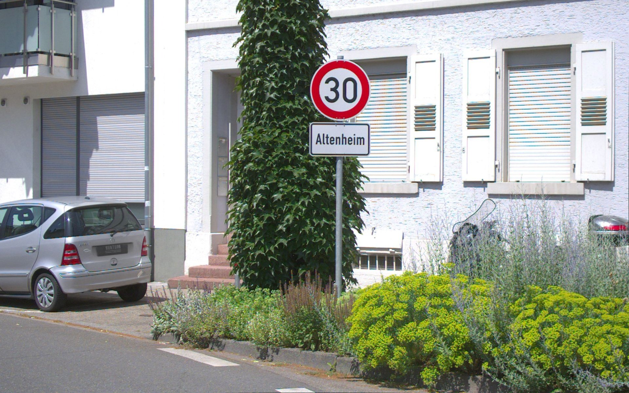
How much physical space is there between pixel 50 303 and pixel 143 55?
5.70 m

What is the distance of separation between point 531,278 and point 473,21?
8142mm

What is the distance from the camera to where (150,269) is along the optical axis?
16.1 metres

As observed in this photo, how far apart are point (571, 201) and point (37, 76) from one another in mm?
9762

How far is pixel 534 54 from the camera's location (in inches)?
628

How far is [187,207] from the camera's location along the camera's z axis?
1916 cm

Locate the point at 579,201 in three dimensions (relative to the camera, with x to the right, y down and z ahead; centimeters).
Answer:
(367, 13, 1543)

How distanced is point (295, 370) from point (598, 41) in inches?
291

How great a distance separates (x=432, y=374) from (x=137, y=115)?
481 inches

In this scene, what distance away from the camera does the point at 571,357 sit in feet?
26.4

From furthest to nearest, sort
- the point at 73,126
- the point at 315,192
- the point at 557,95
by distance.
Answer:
the point at 73,126 → the point at 557,95 → the point at 315,192

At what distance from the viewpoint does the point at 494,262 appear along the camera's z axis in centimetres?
989

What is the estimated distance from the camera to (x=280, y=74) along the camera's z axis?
11883 mm

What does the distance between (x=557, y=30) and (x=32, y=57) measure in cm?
939

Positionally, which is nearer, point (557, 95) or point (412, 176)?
point (557, 95)

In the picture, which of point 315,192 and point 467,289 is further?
point 315,192

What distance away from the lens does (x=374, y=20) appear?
1724 centimetres

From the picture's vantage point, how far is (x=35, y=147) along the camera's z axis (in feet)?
69.9

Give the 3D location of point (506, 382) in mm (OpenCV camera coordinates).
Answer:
(1482, 1446, 8589)

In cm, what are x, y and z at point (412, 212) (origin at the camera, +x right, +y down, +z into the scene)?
(150, 30, 1684)

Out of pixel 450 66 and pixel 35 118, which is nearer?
pixel 450 66

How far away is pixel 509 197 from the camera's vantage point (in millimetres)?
15973

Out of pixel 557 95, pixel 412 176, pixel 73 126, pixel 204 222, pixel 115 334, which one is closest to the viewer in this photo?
pixel 115 334
